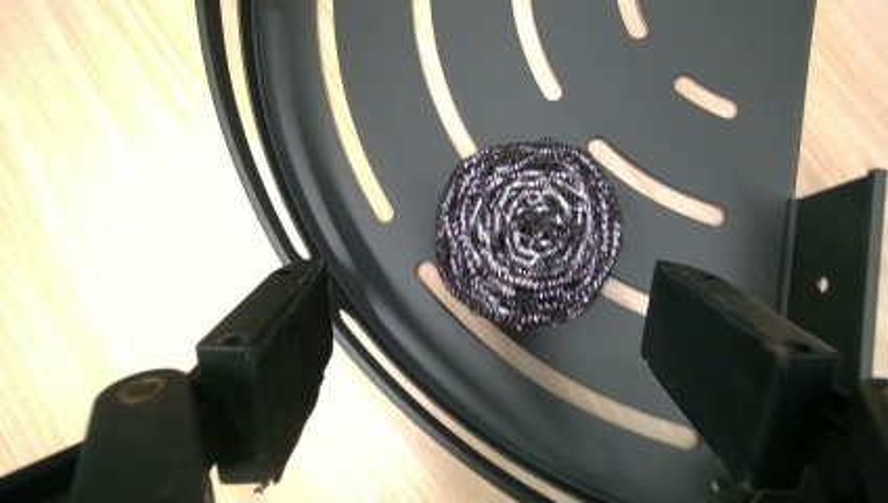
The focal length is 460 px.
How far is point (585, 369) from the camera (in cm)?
16.7
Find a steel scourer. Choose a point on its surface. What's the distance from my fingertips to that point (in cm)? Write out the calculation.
Where the fingertips would meet: pixel (479, 277), depth ≈ 11.2 cm
Steel scourer: pixel (530, 231), depth ≈ 13.4 cm
Forward = object depth - fingertip depth = 13.4 - 11.2 = 2.2 cm
Right of the fingertips ≈ 1.7 cm
Down from the fingertips ≈ -1.2 cm
Straight-line distance = sqrt(forward^2 + right^2 + down^2) = sqrt(2.2^2 + 1.7^2 + (-1.2)^2) = 3.0 cm
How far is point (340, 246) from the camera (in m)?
0.179
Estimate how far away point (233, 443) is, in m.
0.067
